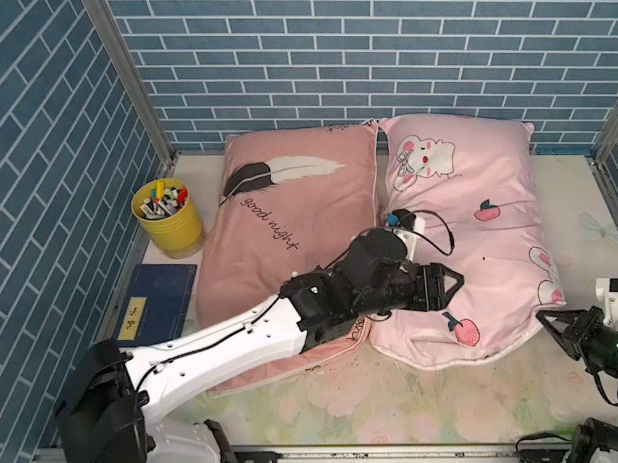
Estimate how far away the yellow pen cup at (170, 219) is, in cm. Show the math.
Endpoints: (150, 180), (189, 258)
Physical size ≈ 19.2 cm
Apparent size = √((189 - 150)² + (258 - 180)²) = 87 px
Focal length ≈ 450 px
Distance from the camera = focal length · physical size / apparent size = 450 · 19.2 / 87 = 99.3 cm
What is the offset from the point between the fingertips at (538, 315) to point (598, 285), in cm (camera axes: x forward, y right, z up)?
-2.9, 8.6, 5.5
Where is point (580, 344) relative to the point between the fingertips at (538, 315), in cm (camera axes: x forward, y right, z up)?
-10.6, 2.1, -1.4
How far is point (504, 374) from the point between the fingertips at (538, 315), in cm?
17.3
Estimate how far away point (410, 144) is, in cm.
108.0
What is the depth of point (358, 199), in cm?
105.1
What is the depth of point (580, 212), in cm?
111.3
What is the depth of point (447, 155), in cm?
104.8
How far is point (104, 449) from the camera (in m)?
0.395
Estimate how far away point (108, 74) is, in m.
1.004
